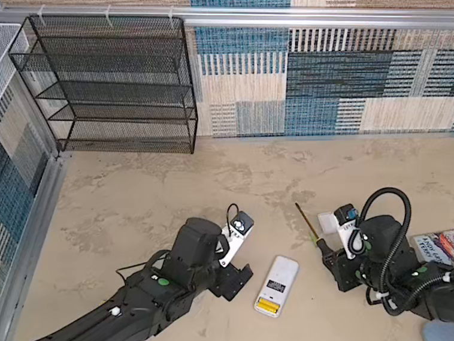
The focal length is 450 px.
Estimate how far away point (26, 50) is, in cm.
94.5
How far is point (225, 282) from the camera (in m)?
0.779
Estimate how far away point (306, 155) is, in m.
1.204
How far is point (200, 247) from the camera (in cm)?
66.3
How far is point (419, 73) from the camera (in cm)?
113.3
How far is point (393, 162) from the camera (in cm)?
118.9
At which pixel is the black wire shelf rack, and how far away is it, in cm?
(100, 84), 113.0 cm
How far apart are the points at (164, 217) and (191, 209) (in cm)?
7.0
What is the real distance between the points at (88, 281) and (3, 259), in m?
0.223
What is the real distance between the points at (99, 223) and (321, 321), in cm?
55.7
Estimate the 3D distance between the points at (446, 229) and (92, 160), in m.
0.900
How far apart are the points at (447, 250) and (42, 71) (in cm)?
102.4
